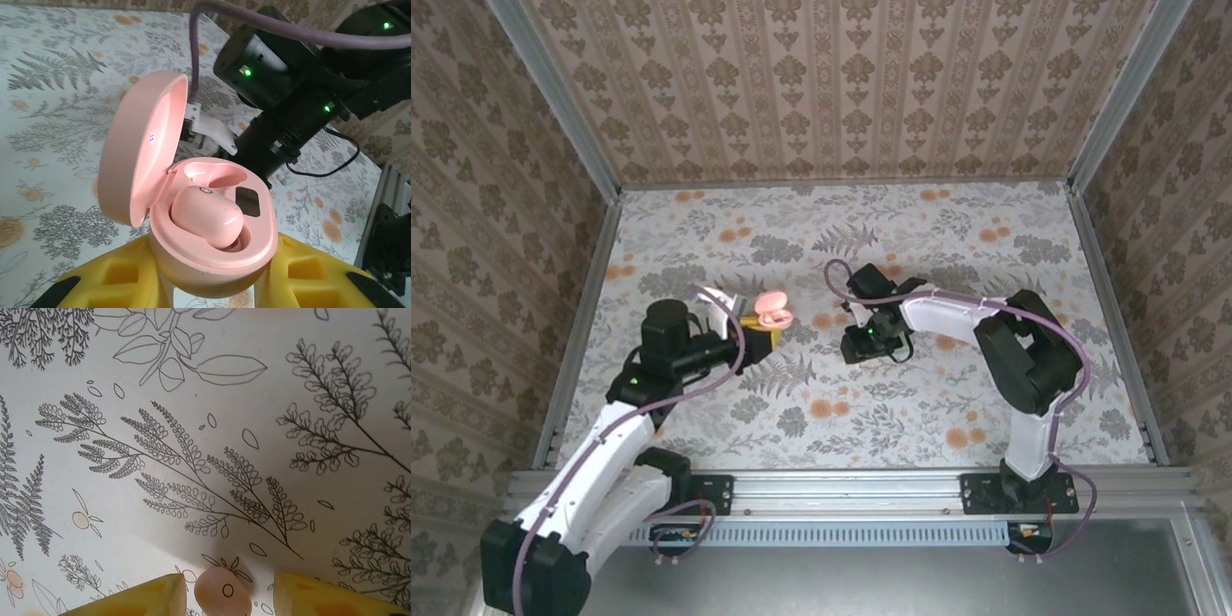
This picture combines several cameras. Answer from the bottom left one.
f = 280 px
### How far away is the loose pink oval earbud near x=223, y=596 from the hand's fingertips?
0.4 cm

